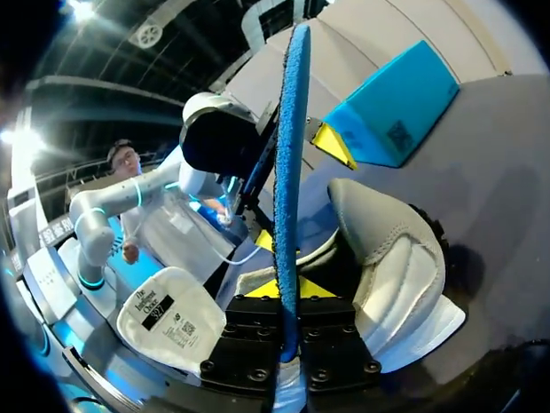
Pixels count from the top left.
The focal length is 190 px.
Which object, the surface at 348,160 or the surface at 137,143, has more distance to the camera? It's the surface at 137,143.
The surface at 247,307 closer than 3 centimeters to the lens? no
distance camera the surface at 399,275
No need to be exact. Maybe 7 centimeters.
Find the distance between the surface at 181,88 and the camera. No need to be exact. That's 468 centimeters.
How far back from the lens is the surface at 249,322? No need to be exact. 7 centimeters or so.
Looking at this photo, what's the depth of the surface at 264,167? No need to be exact. I'd say 20 centimeters.
Find the real distance, not the image one, between the surface at 247,307 and the surface at 264,167. No need to be exact. The distance is about 16 centimeters.
